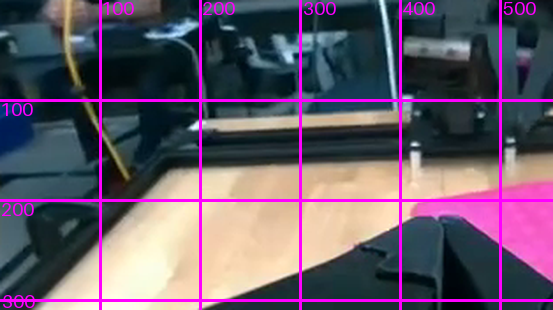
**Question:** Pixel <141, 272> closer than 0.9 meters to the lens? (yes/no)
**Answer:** Yes

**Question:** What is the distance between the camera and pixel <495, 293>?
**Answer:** 0.07 meters, roughly.

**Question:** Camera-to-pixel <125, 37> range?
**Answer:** Its depth is about 1.93 meters.

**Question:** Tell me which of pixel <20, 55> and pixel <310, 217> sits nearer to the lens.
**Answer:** I'd say pixel <310, 217>.

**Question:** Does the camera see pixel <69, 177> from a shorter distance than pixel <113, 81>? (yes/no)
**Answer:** No

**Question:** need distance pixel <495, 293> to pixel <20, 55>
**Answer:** I'd say 2.19 meters.

